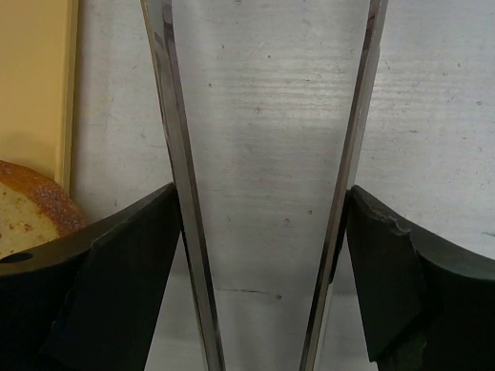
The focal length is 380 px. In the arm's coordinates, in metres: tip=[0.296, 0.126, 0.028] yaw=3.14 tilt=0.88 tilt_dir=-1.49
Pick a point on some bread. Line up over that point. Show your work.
Bread: at (23, 209)
Where the gripper would land: (267, 190)
Error right in the picture ≈ -0.082 m
Error up in the picture ≈ -0.004 m
Picture right, in the arm's axes = (cos(yaw), sin(yaw)) = (cos(3.14), sin(3.14)) = (-1.000, 0.002)
Picture up, in the arm's axes = (-sin(yaw), cos(yaw)) = (-0.002, -1.000)
Move = error right * picture right + error up * picture up = -0.082 * (-1.000, 0.002) + (-0.004) * (-0.002, -1.000) = (0.082, 0.004) m
Goal = tip + move = (0.296, 0.126) + (0.082, 0.004) = (0.378, 0.130) m
Distance to move = sqrt(0.082^2 + 0.004^2) = 0.082 m
Lined up before the move (within 0.02 m)? 0.082 >= 0.02, so no
